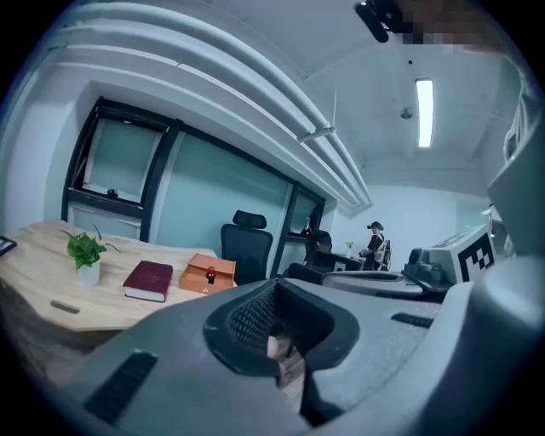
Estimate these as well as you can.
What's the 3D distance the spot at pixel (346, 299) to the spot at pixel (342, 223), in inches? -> 120 in
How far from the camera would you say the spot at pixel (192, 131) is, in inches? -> 39 in
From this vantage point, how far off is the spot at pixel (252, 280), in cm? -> 111 cm
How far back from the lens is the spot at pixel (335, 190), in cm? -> 227 cm
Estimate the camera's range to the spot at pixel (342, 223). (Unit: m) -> 2.71 m
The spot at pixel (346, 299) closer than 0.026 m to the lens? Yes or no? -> no
